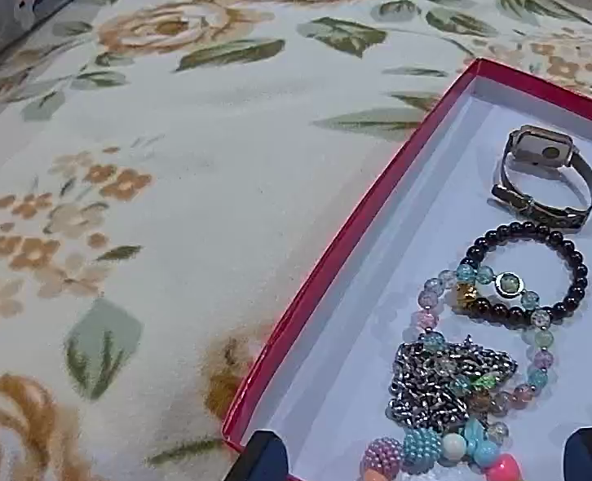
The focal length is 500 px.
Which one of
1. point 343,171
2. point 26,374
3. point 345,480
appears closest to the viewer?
point 345,480

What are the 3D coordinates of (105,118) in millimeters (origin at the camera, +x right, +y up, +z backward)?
(-145, 91, -349)

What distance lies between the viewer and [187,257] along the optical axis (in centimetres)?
25.1

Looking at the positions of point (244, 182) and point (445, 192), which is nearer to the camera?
point (445, 192)

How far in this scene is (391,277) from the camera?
21.4cm

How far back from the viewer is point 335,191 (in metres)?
0.265

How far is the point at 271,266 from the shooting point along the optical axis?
23.7 centimetres

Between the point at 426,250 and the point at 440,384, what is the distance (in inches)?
2.82

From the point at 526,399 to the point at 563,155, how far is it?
15.8cm

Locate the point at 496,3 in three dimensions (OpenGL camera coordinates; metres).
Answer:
(0.189, 0.253, -0.451)

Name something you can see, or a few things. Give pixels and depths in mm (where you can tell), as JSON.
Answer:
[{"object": "silver chain", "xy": [439, 390]}, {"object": "watch", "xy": [545, 178], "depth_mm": 264}, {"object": "dark bead bracelet", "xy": [528, 276]}, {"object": "red box", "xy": [337, 272], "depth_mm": 202}]

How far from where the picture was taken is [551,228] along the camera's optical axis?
9.37 inches

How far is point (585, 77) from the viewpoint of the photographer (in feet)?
1.233

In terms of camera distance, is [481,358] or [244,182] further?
[244,182]

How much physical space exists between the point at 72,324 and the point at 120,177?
4.04 inches

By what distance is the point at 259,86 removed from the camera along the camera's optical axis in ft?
1.188

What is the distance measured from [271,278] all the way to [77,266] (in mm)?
113

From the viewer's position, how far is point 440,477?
155 mm
